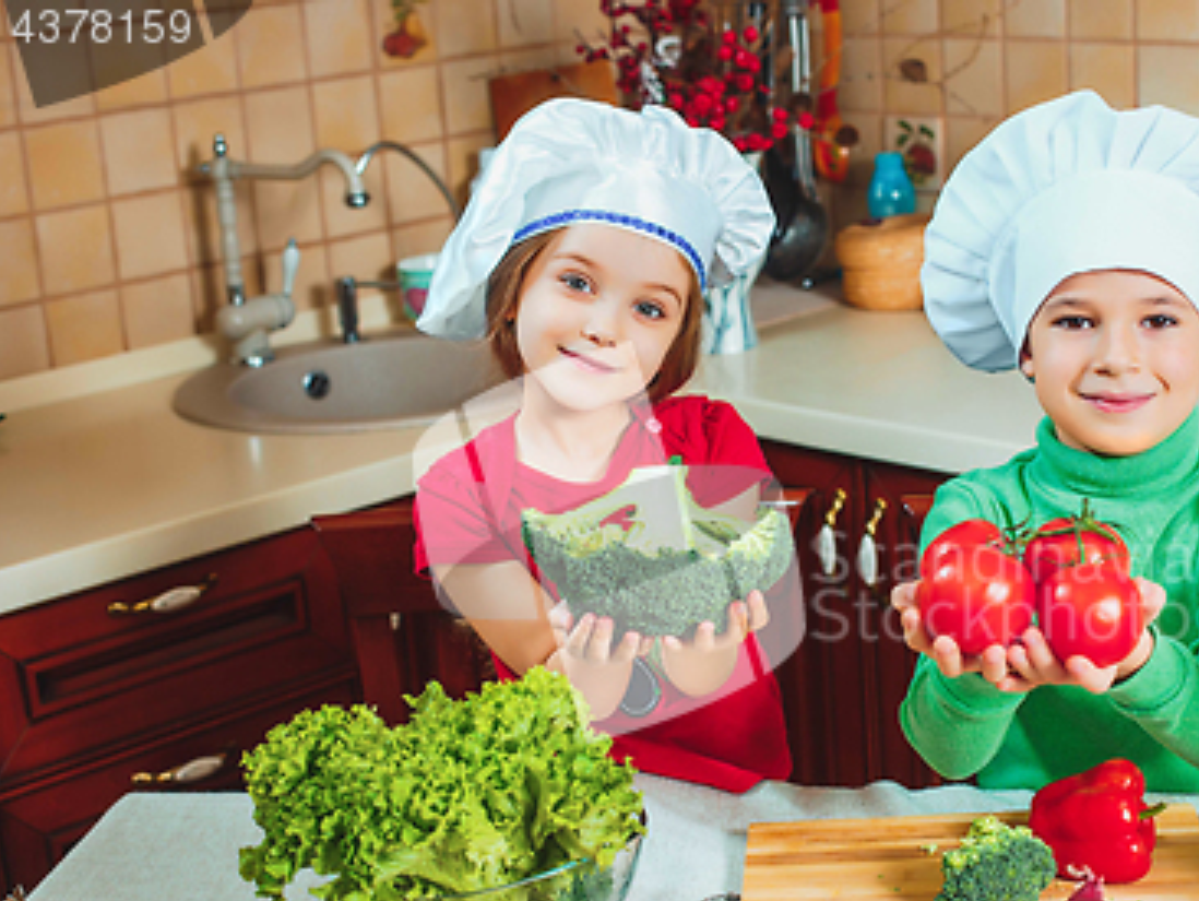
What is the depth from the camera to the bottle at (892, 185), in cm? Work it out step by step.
Opposite edges: (892, 151), (892, 216)
Actual span across the view ≈ 9.8 cm
Span in pixels = 216 - 151 = 65 px
Focal length ≈ 1650 px
Distance from the camera = focal length * actual span / span in pixels = 1650 * 9.8 / 65 = 248.8 cm
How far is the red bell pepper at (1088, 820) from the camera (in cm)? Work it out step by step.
Opposite edges: (1030, 808), (1162, 808)
Actual span across the view ≈ 7.7 cm
Span in pixels = 1162 - 1030 = 132 px
Distance from the camera = focal length * actual span / span in pixels = 1650 * 7.7 / 132 = 96.2 cm
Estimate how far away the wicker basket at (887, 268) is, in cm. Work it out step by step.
Opposite edges: (887, 217), (887, 311)
Actual span across the view ≈ 13.5 cm
Span in pixels = 311 - 217 = 94 px
Distance from the camera = focal length * actual span / span in pixels = 1650 * 13.5 / 94 = 237.0 cm
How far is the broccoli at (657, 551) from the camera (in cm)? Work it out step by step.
Opposite edges: (535, 566), (790, 525)
Actual span across the view ≈ 16.0 cm
Span in pixels = sqrt((790 - 535)^2 + (566 - 525)^2) = 258 px
Distance from the camera = focal length * actual span / span in pixels = 1650 * 16.0 / 258 = 102.3 cm
